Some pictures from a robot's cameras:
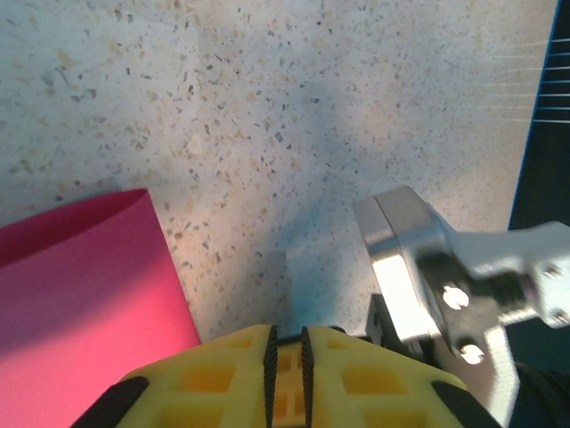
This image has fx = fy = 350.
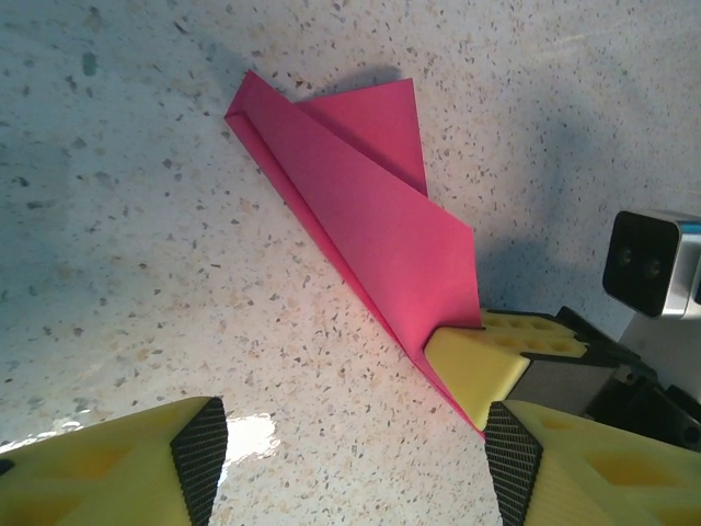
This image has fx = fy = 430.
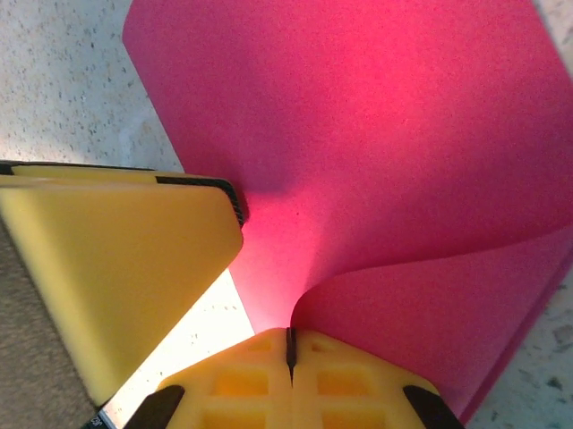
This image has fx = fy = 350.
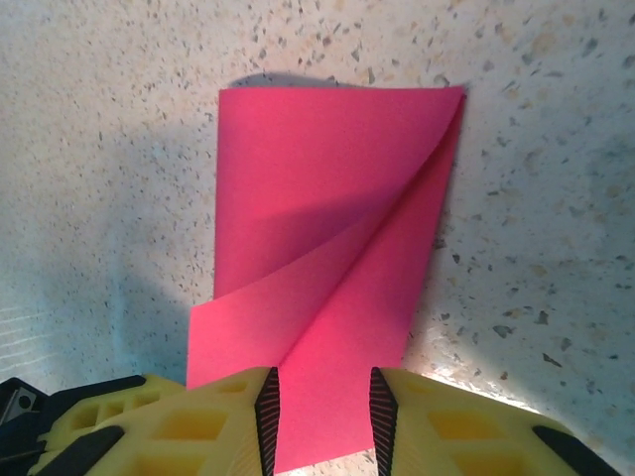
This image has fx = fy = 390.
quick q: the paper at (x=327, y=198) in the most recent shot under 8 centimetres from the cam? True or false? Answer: False
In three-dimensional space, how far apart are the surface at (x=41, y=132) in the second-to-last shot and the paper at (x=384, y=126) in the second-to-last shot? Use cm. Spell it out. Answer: Twenty-three centimetres
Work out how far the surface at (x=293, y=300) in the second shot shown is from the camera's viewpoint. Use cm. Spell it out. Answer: Fifteen centimetres
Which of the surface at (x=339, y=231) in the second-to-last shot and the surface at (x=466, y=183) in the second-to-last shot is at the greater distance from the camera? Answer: The surface at (x=339, y=231) in the second-to-last shot
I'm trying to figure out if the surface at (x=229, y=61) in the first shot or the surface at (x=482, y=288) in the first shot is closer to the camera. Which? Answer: The surface at (x=482, y=288) in the first shot
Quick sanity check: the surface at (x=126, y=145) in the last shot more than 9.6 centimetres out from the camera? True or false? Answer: True
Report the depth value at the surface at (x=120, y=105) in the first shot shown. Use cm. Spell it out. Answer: Ten centimetres
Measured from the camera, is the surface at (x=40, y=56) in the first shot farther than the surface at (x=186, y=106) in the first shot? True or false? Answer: False
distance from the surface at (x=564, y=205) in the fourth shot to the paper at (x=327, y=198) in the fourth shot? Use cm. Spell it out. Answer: Six centimetres
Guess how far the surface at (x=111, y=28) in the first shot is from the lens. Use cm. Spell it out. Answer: Nine centimetres
